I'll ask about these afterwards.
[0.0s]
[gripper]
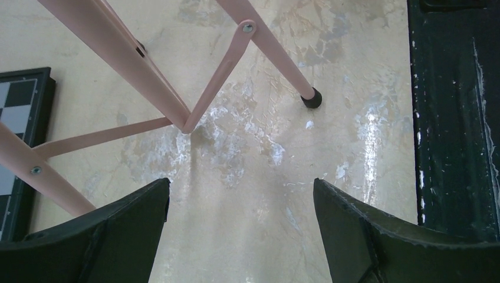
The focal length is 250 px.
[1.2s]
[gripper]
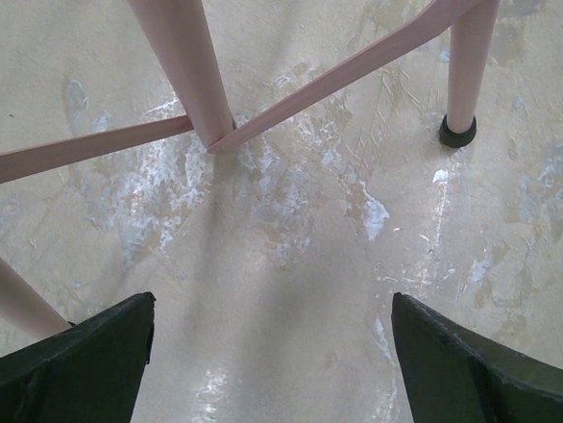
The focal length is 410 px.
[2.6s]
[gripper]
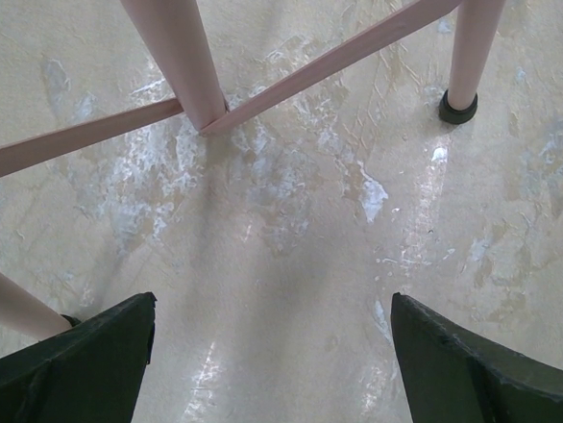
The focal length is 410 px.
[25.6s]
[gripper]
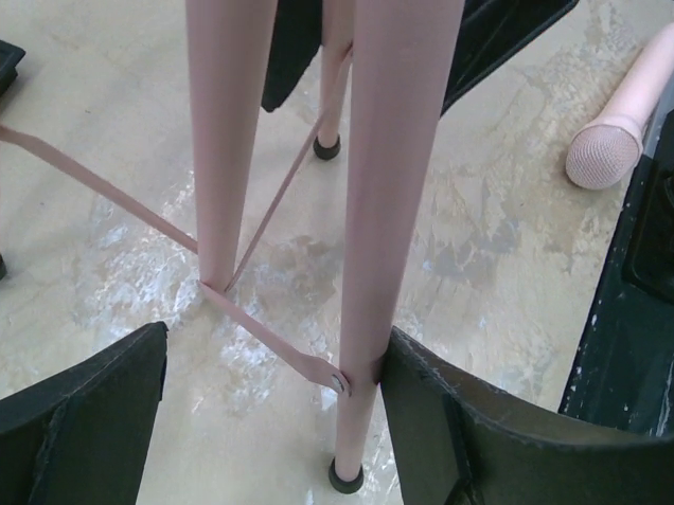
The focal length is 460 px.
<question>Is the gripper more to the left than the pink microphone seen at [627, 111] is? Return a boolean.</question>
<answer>true</answer>
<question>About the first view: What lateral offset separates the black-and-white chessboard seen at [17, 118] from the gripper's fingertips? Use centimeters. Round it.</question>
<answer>left 27 centimetres</answer>
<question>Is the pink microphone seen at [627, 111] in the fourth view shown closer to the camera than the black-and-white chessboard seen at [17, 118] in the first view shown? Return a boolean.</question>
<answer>false</answer>
